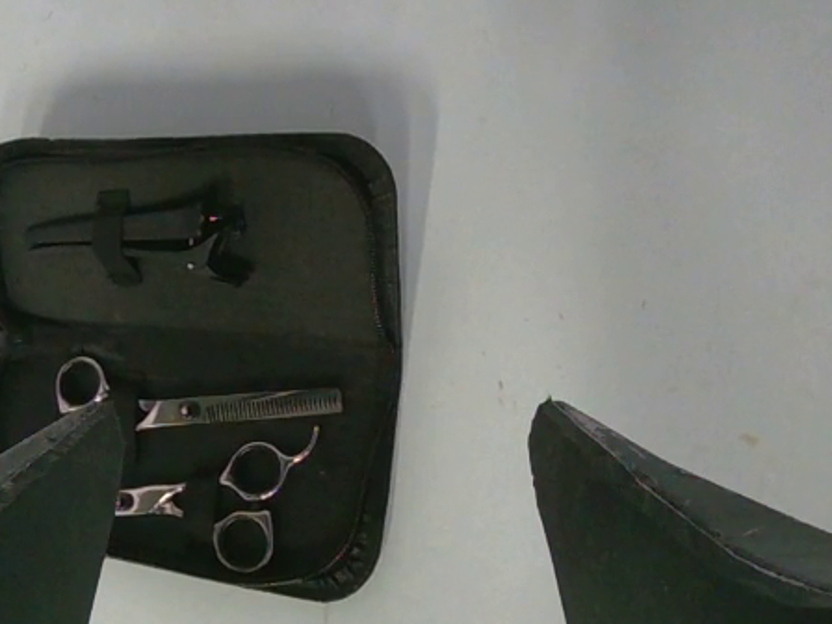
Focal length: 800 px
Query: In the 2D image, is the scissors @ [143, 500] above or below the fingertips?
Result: In the 2D image, the scissors @ [143, 500] is below the fingertips.
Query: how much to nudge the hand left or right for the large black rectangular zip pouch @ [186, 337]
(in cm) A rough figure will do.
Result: Probably 6 cm left.
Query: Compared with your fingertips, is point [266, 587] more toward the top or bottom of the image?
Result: Point [266, 587] is nearer the bottom of the image than the fingertips.
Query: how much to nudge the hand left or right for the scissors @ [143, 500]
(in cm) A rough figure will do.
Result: Probably 8 cm left.
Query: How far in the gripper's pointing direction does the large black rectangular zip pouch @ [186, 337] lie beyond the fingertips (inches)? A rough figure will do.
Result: Around 6 in forward.
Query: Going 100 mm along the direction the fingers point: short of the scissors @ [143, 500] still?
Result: no
